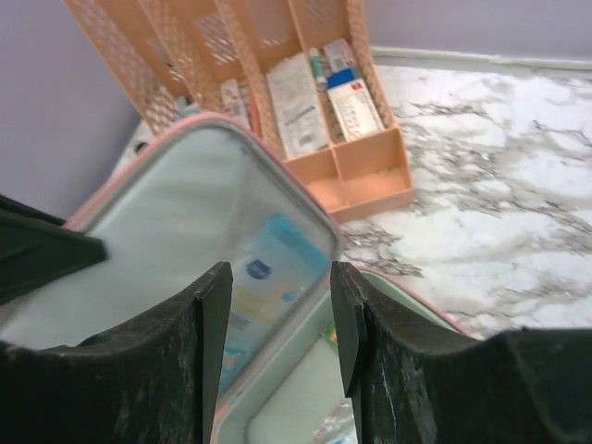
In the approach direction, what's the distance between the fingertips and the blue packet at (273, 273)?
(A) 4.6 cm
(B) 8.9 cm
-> (B)
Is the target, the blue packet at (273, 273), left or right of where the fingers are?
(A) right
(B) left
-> (B)
